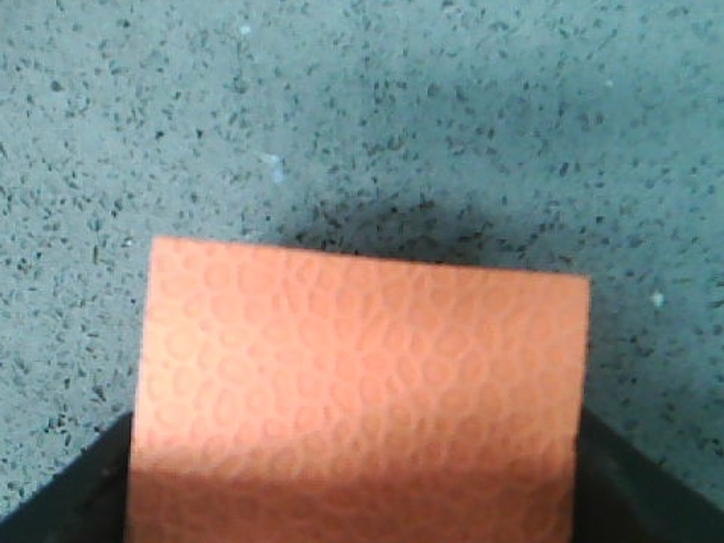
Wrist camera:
- the surface at 238,253 camera range: 102 mm
- the surface at 187,336 camera range: 99 mm
- the surface at 647,279 camera range: 181 mm
- the surface at 111,11 camera range: 195 mm
- the surface at 110,140 camera range: 191 mm
- the surface at 292,175 camera range: 188 mm
- the surface at 171,210 range from camera: 188 mm
